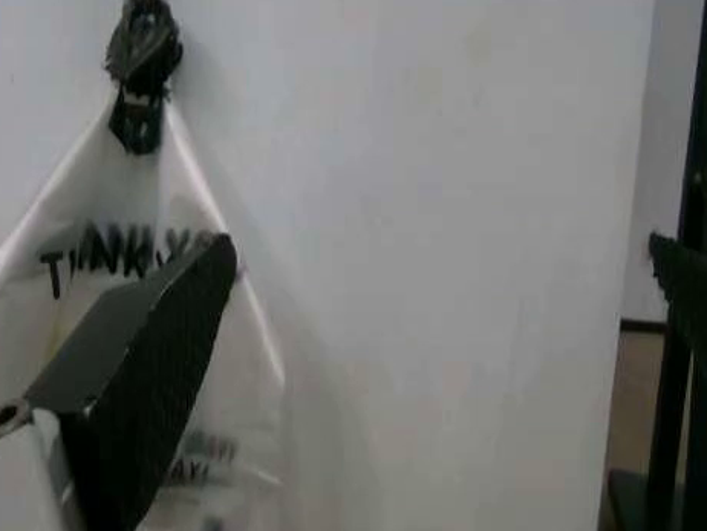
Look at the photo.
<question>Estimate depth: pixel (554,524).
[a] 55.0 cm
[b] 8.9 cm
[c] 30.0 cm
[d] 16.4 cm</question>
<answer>[a]</answer>
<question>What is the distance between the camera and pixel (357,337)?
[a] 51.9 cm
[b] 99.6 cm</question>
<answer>[a]</answer>
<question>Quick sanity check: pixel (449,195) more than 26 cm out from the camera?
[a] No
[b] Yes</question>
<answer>[b]</answer>
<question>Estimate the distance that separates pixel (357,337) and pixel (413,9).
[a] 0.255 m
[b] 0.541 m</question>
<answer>[a]</answer>
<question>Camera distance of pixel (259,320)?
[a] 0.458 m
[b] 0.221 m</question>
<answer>[a]</answer>
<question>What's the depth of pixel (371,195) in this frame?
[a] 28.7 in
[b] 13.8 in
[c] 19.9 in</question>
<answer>[c]</answer>
